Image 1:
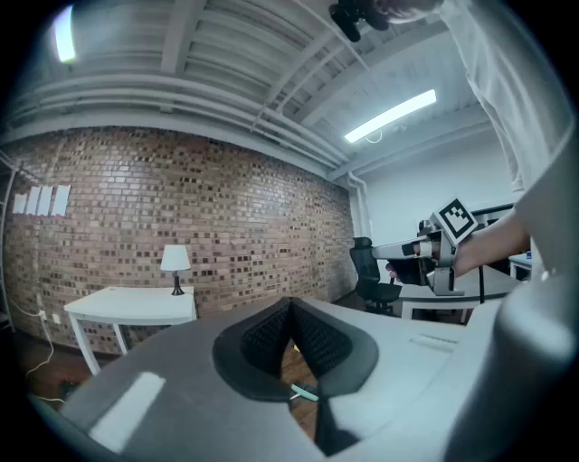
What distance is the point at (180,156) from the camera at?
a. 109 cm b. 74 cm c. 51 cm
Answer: a
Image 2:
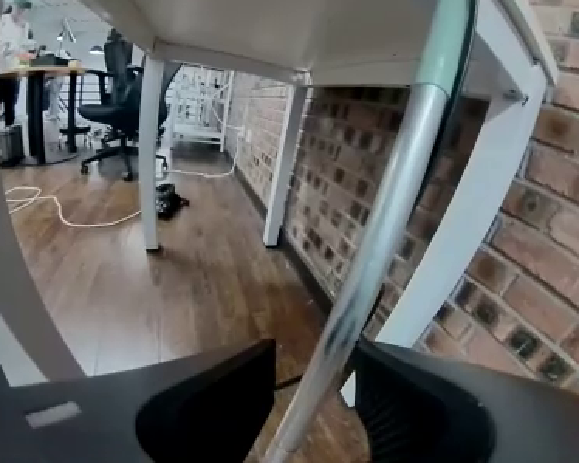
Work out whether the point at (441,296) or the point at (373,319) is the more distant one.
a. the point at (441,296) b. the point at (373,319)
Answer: b
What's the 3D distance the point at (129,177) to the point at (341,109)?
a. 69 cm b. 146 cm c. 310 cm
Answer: b
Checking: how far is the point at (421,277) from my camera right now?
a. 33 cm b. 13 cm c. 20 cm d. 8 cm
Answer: a
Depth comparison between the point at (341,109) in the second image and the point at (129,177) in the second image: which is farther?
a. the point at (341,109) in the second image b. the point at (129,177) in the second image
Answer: b
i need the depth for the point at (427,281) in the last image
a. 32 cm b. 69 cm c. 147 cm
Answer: a
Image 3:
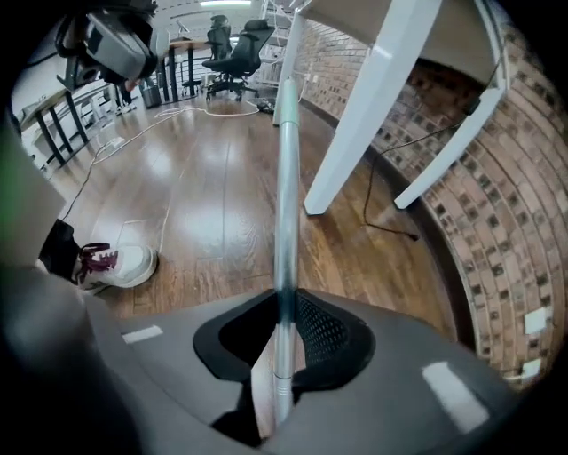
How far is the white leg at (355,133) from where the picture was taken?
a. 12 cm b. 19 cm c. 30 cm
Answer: b
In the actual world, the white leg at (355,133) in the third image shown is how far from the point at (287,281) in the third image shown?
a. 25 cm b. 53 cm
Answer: a
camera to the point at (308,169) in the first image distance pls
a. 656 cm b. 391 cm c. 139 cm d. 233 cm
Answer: d
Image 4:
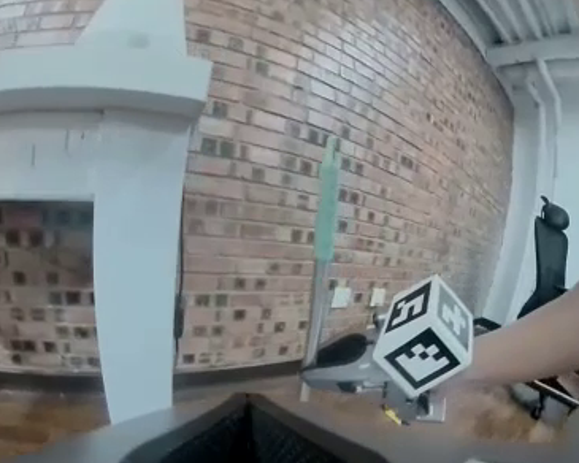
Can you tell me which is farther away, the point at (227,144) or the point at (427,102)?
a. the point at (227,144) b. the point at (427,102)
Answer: b
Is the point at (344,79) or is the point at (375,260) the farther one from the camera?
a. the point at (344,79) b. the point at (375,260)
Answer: b
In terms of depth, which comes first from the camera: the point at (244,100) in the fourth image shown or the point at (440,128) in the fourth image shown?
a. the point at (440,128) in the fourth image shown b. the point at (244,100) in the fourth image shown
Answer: b
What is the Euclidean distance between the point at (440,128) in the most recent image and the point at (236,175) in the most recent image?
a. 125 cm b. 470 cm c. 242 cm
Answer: a
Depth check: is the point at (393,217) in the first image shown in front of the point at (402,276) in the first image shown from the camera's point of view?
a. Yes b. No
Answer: b
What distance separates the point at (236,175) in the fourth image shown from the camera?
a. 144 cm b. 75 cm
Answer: b
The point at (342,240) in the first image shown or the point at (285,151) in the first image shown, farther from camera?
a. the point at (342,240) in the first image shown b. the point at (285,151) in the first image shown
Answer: a
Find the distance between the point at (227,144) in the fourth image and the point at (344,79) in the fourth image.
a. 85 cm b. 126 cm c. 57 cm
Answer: c
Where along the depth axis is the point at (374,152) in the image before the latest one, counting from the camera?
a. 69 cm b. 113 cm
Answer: a
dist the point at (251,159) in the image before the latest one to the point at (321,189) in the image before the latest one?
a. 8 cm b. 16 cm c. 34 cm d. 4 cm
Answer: c
